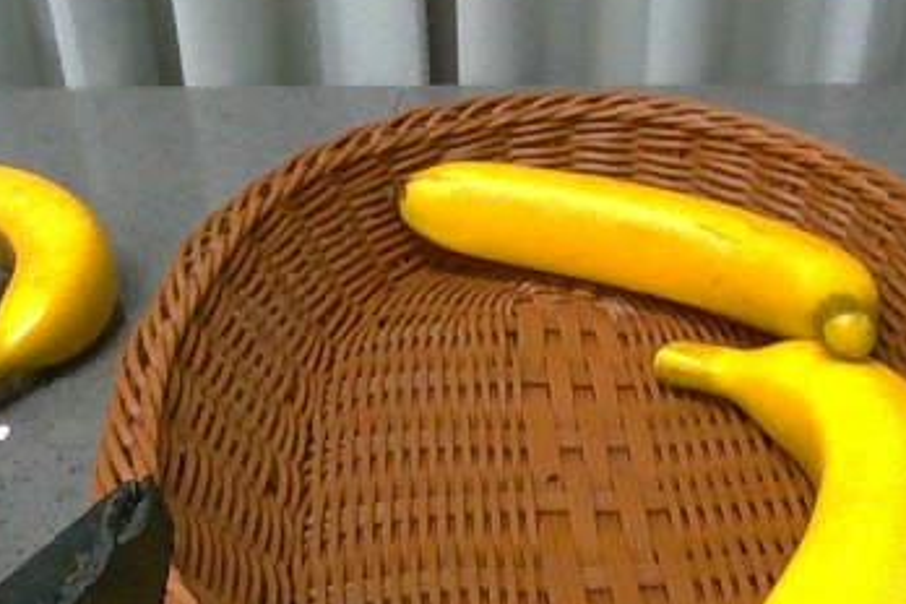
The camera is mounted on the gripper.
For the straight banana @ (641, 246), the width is 1.5 in.
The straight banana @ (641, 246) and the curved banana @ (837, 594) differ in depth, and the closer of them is the curved banana.
